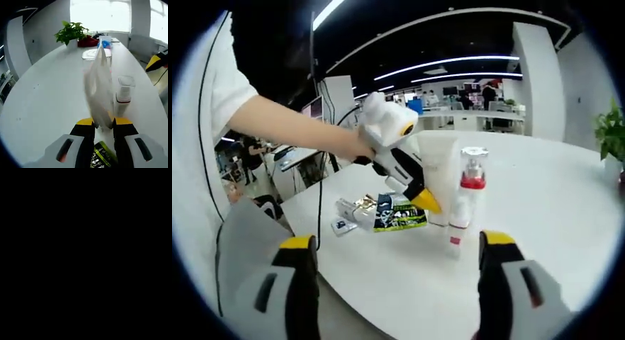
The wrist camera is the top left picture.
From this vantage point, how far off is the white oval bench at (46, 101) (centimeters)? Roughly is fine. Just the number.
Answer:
28
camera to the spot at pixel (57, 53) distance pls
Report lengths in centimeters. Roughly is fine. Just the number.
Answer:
85
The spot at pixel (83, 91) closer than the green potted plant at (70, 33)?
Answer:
Yes.
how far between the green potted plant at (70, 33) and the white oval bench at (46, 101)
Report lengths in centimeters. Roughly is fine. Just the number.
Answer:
68
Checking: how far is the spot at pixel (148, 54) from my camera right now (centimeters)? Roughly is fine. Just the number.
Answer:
86
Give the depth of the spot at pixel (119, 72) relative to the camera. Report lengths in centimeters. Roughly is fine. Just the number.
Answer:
32
